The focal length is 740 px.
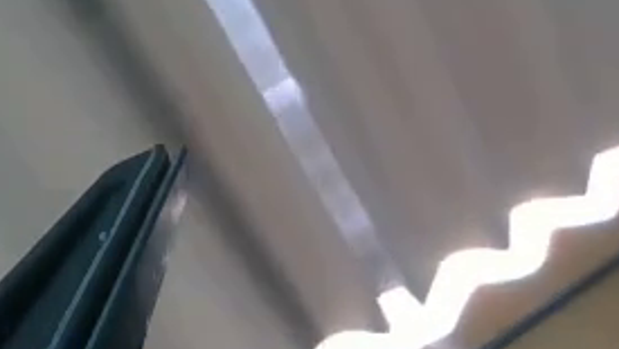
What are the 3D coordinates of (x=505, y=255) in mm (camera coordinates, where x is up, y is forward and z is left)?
(-143, 1291, -345)

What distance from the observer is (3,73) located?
3.077ft

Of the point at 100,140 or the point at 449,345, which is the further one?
the point at 449,345

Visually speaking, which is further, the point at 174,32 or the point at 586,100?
the point at 586,100

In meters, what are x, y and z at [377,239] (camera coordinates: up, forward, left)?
(-0.105, 1.206, -0.108)

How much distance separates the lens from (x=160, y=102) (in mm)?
1027

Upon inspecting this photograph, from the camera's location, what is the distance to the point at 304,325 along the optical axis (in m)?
1.280

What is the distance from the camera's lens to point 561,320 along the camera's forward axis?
1149 millimetres

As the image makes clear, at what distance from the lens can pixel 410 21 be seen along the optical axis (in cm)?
104.9

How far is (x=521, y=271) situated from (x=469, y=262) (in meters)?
0.092

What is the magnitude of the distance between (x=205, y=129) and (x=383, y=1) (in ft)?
0.996

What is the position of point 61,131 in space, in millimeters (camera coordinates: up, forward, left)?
(54, 983, 311)

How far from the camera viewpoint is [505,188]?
1.247 metres

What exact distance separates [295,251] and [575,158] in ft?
1.682

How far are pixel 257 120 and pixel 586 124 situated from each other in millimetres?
577

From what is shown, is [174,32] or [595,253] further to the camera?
[595,253]

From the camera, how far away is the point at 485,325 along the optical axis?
1.216 meters

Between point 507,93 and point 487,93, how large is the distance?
0.121 feet

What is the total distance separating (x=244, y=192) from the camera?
1.126m

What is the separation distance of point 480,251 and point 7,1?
828 millimetres

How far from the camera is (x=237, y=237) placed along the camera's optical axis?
3.776 feet
